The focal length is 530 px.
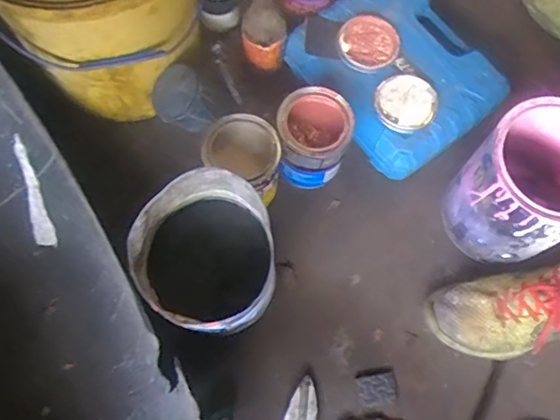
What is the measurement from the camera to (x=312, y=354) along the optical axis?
2.367 ft

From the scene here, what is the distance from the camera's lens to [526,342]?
0.695 meters

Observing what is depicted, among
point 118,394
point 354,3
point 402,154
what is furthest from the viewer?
point 354,3

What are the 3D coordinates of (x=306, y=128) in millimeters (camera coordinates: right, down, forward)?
(38, -114, 744)

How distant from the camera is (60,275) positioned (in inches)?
28.54

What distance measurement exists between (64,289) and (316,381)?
0.357 m

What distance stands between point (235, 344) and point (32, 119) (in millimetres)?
395

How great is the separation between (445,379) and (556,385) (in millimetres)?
151

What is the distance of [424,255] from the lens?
0.777 meters

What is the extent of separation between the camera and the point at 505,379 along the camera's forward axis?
2.407 ft

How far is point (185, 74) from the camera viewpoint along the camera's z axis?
0.713 meters

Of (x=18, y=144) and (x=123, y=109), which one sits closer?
(x=18, y=144)

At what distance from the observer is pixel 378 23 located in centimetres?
79.6

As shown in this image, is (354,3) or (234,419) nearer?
(234,419)

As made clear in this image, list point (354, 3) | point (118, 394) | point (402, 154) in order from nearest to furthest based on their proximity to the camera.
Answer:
point (118, 394)
point (402, 154)
point (354, 3)

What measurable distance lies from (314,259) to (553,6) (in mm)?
572

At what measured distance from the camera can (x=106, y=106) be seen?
0.772 metres

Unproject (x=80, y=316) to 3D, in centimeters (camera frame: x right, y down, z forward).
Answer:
(-26.5, 14.1, 71.6)

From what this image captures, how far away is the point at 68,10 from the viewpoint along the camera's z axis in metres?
0.559

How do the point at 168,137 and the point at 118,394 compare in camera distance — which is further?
the point at 168,137

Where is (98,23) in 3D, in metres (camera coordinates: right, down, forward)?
(-0.196, -0.201, 0.583)

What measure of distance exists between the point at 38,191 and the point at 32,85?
141 millimetres

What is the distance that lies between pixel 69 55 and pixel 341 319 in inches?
19.27
